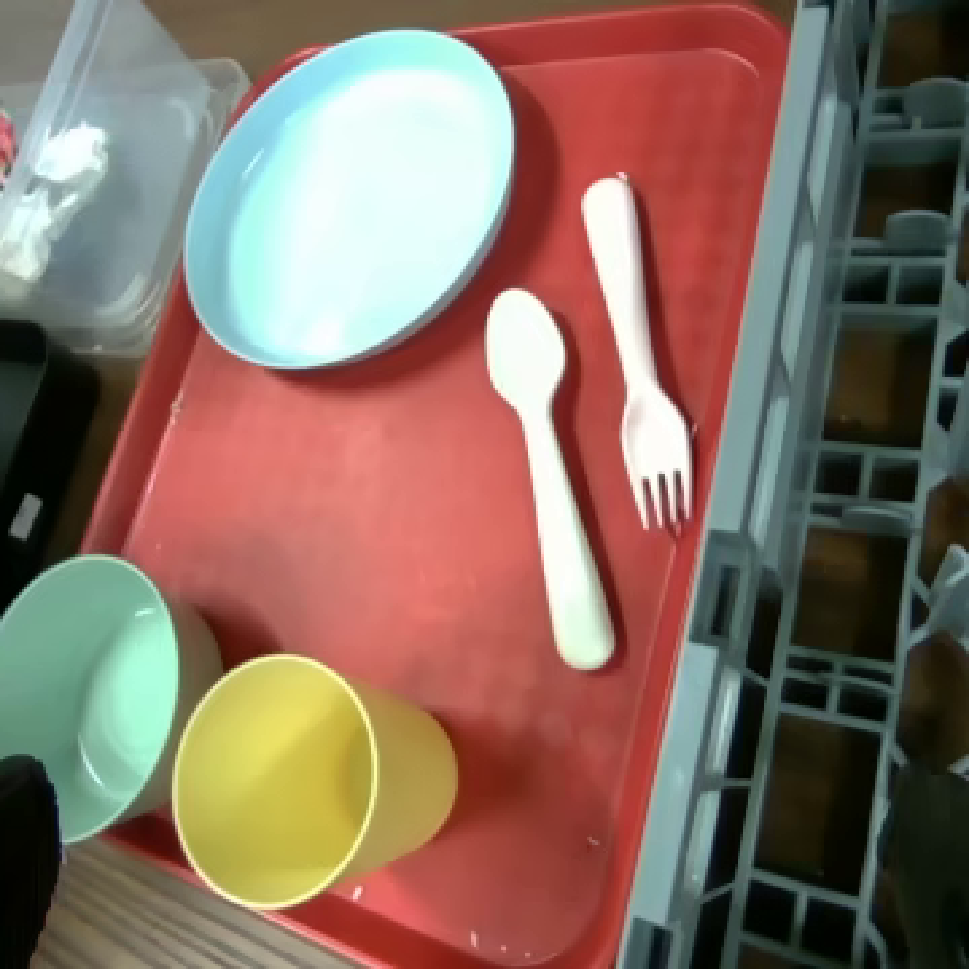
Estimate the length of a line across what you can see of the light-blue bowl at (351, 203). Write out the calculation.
Actual span: about 18.3 cm
Edge pixels: (229, 350), (475, 54)
Span in the image = sqrt((475 - 229)^2 + (350 - 54)^2) = 385 px
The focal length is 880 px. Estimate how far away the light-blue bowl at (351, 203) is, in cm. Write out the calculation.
Depth = focal length * actual span / span in the image = 880 * 18.3 / 385 = 41.8 cm
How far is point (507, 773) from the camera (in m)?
0.33
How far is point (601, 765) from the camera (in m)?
0.31
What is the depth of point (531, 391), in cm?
35.6
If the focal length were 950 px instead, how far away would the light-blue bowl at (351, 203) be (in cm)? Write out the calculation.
Depth = focal length * actual span / span in the image = 950 * 18.3 / 385 = 45.2 cm
